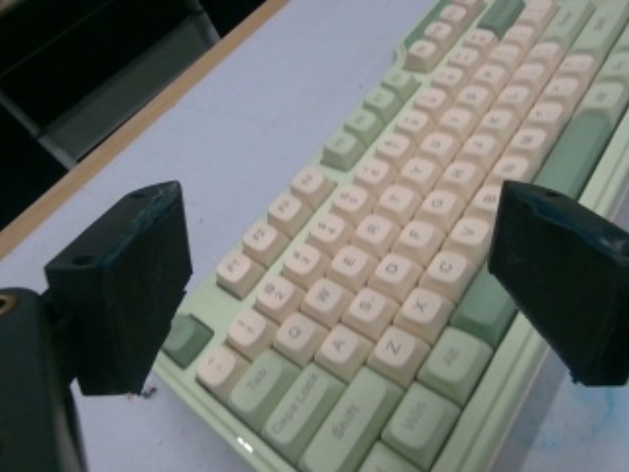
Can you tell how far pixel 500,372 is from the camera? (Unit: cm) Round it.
14 centimetres.
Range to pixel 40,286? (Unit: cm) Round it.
31 centimetres.
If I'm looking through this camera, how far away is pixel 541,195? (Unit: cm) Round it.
9 centimetres.
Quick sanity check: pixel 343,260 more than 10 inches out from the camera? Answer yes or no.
No.
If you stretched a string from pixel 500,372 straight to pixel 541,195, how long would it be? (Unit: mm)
74 millimetres.
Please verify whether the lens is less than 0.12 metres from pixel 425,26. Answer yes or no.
No.
